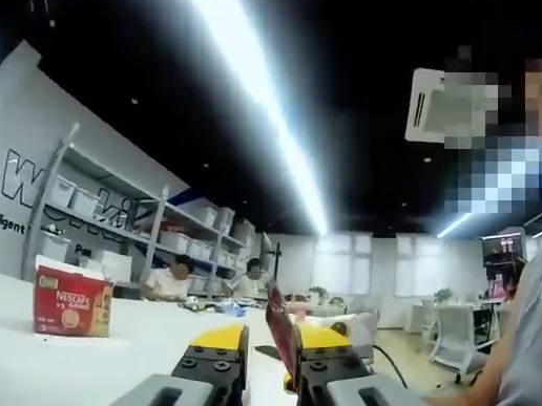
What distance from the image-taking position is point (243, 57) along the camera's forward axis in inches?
57.23

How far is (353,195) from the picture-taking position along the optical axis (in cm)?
360.6

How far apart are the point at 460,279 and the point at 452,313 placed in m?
4.03

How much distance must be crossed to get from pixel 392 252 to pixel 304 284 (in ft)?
7.67

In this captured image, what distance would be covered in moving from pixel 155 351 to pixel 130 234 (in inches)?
81.72

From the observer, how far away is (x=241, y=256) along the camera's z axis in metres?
4.91

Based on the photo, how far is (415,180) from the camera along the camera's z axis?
2768 mm

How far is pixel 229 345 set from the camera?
3.01 inches

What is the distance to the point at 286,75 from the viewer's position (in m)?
1.67

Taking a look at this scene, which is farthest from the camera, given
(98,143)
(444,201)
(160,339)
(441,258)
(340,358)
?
(441,258)

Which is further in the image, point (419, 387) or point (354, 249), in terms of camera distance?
point (354, 249)

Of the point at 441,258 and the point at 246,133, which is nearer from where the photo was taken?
the point at 246,133

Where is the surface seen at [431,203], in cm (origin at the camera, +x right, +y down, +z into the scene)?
(289.5, -7.0, 325.4)

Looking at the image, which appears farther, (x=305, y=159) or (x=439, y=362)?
(x=305, y=159)

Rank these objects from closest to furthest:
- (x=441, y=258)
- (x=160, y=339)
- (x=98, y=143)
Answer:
(x=160, y=339) < (x=98, y=143) < (x=441, y=258)

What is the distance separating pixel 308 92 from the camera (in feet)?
5.99

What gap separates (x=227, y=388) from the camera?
5.1 cm

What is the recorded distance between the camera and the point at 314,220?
4924 millimetres

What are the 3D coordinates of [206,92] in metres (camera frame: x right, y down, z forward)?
(-0.637, -1.100, 1.935)

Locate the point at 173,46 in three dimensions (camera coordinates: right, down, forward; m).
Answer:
(-0.818, -1.342, 1.389)

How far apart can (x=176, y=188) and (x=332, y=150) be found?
106.00 inches

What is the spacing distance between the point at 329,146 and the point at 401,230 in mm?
3624

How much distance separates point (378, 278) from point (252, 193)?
347.8 centimetres
